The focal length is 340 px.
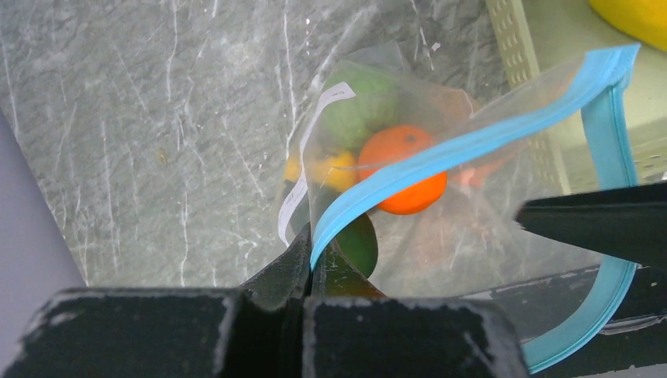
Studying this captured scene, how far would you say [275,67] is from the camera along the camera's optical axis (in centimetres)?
35.2

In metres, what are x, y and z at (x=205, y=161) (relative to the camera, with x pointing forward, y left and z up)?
(0.388, 0.145, 0.034)

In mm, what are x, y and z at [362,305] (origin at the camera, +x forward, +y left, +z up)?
(33, -3, -11)

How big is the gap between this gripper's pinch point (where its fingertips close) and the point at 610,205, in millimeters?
102

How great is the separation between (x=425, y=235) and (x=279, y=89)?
0.219 m

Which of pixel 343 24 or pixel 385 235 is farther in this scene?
pixel 385 235

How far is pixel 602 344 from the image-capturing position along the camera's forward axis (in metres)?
0.347

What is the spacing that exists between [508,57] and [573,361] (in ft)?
1.053

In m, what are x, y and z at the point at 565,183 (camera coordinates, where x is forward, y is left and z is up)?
(0.251, -0.173, 0.006)

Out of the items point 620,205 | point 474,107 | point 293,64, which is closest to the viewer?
point 620,205

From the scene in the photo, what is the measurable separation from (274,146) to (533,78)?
24.6cm

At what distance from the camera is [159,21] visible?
36.4 centimetres

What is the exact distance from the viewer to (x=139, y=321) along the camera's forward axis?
0.032 m

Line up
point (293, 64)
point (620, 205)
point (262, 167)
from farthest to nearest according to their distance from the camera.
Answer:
point (262, 167) > point (293, 64) > point (620, 205)

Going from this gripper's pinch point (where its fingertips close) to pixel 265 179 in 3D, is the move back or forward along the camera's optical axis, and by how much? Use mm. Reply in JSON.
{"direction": "forward", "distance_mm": 231}

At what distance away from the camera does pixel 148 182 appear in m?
0.407

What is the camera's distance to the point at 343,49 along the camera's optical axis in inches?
13.27

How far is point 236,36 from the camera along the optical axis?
0.353m

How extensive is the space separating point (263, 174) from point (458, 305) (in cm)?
35.8

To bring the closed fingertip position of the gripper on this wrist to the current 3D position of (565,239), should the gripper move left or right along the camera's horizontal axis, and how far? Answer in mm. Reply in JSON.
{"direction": "right", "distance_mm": 87}

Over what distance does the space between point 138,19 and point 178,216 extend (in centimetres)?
22.3

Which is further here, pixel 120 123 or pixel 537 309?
pixel 120 123

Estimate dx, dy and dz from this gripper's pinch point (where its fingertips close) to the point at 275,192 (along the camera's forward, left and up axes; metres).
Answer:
(0.232, 0.058, 0.016)

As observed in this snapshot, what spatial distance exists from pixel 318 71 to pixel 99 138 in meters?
0.281

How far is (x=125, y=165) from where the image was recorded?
40.8 cm

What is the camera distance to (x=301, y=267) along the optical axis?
0.095 metres
